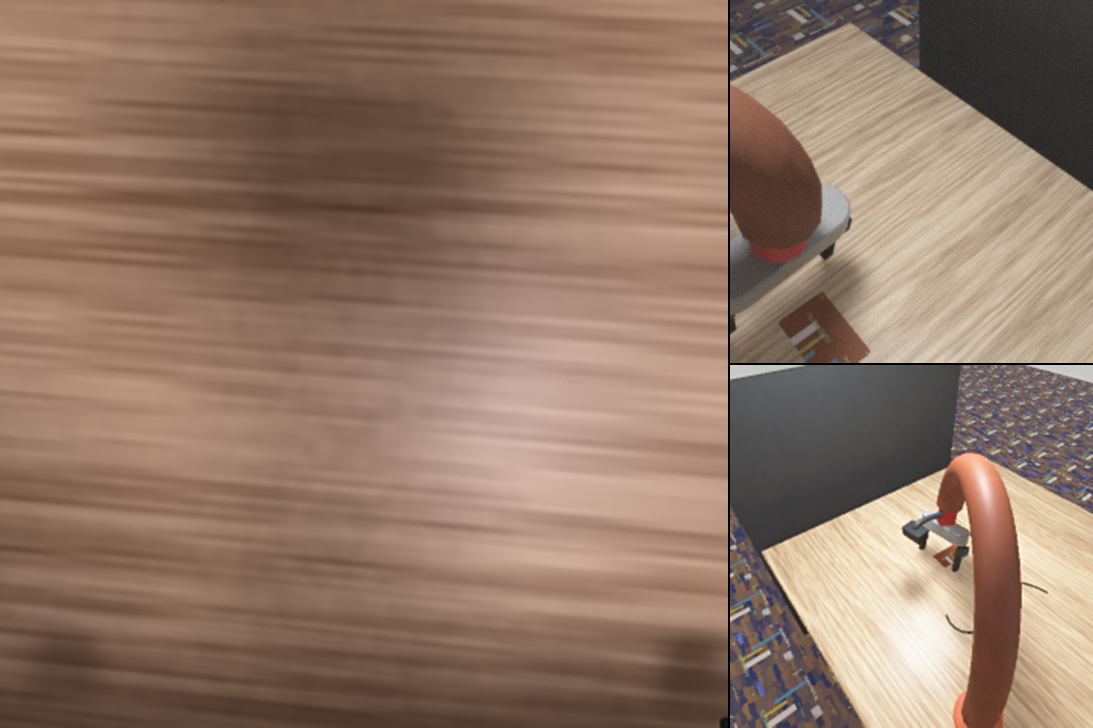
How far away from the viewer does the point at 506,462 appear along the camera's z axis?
6.18 inches

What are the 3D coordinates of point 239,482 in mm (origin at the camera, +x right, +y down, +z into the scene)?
(-25, 24, 162)

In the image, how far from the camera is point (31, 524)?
16.7 centimetres

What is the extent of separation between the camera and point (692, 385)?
15.3 centimetres

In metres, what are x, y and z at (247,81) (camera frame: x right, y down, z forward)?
(-0.023, -0.055, 0.156)

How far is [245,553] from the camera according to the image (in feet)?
0.535

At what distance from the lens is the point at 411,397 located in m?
0.158

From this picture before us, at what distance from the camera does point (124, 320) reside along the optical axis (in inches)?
6.37

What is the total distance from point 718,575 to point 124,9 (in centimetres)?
16.0

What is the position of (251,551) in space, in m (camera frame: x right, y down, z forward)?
(-0.023, 0.038, 0.163)

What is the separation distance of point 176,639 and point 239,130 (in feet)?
0.340

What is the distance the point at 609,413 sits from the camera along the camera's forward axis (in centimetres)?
15.5

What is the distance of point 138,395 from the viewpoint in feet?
0.534

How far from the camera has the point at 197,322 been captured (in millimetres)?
161
